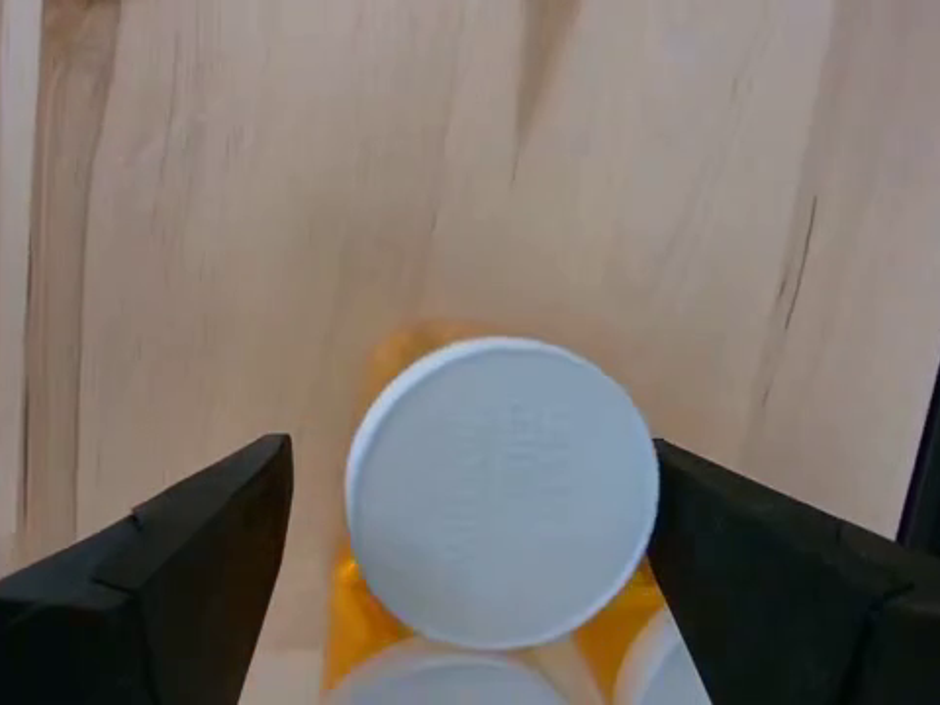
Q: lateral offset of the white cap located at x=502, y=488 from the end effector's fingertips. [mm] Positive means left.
-2
